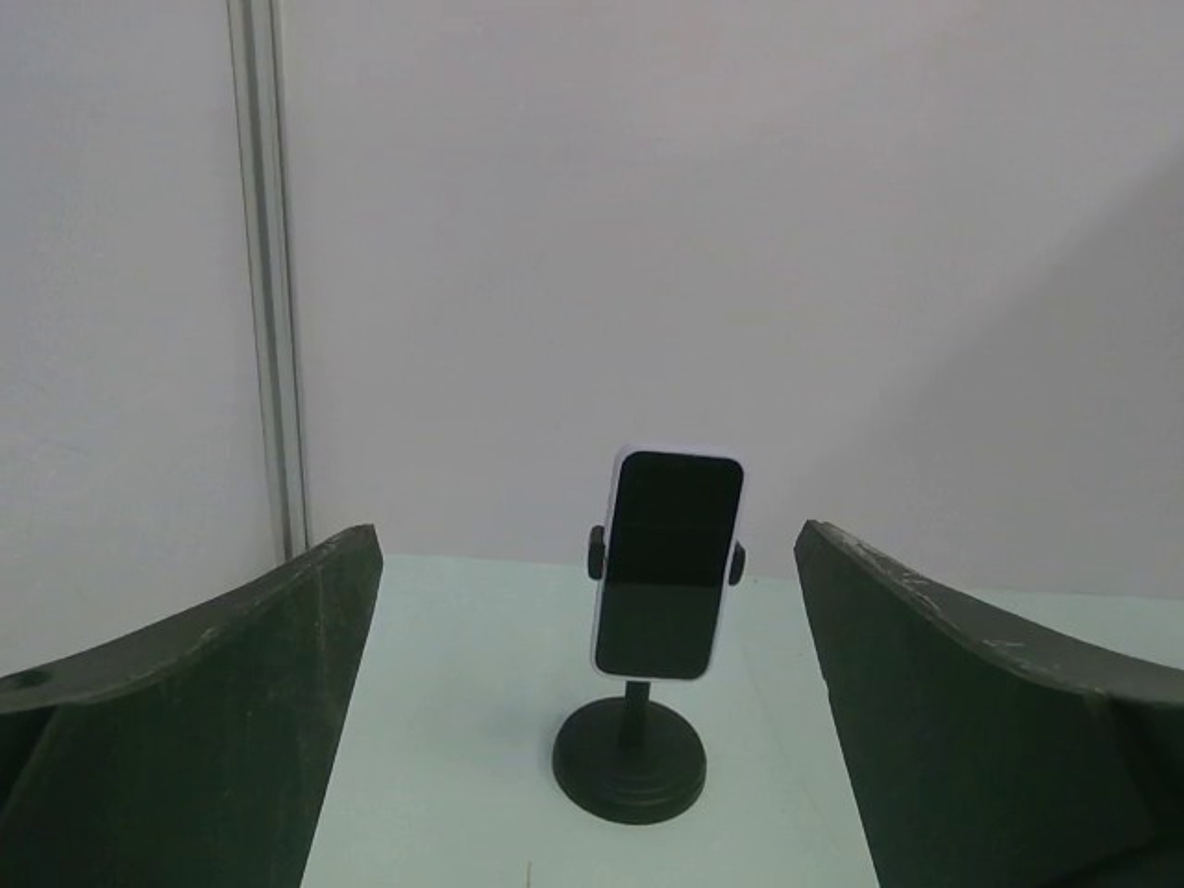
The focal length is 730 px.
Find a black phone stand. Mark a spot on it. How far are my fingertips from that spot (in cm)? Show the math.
Where the fingertips would meet: at (589, 536), depth ≈ 14.9 cm
Black phone stand: at (626, 759), depth ≈ 51.5 cm
Ahead = object depth − fingertip depth = 51.5 − 14.9 = 36.6 cm
Right of the fingertips ≈ 2.2 cm
Down from the fingertips ≈ 20.3 cm
Straight-line distance = √(ahead² + right² + down²) = √(36.6² + 2.2² + 20.3²) = 41.9 cm
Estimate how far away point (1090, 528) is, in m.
0.78
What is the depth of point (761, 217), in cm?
67.3
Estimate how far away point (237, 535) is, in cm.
65.8
